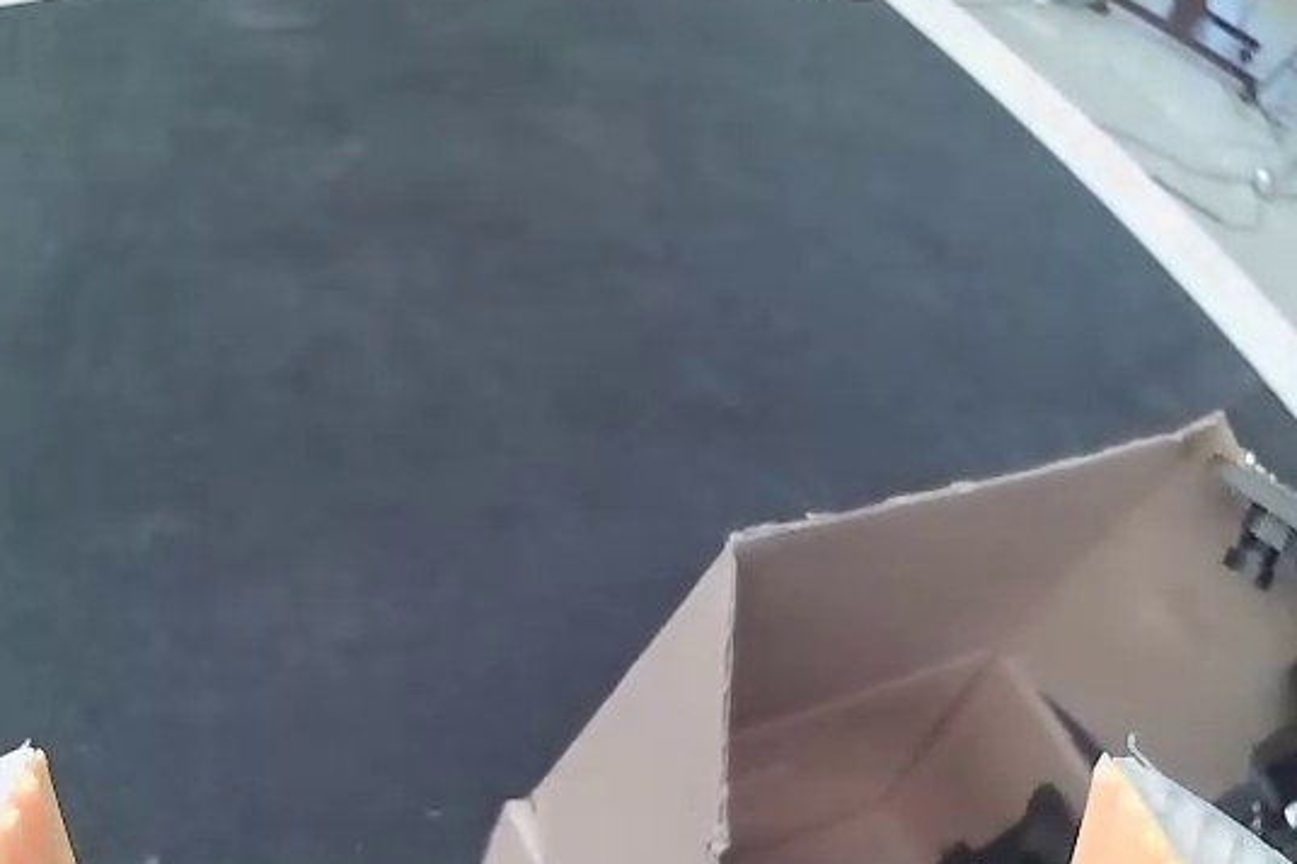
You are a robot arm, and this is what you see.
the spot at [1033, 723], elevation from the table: 85 mm.
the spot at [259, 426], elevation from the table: 0 mm.
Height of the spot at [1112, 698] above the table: 108 mm.
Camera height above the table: 370 mm.
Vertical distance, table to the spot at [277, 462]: 0 mm.
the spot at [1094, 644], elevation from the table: 120 mm.
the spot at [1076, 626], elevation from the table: 121 mm.
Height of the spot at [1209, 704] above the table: 132 mm.
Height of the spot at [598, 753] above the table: 134 mm.
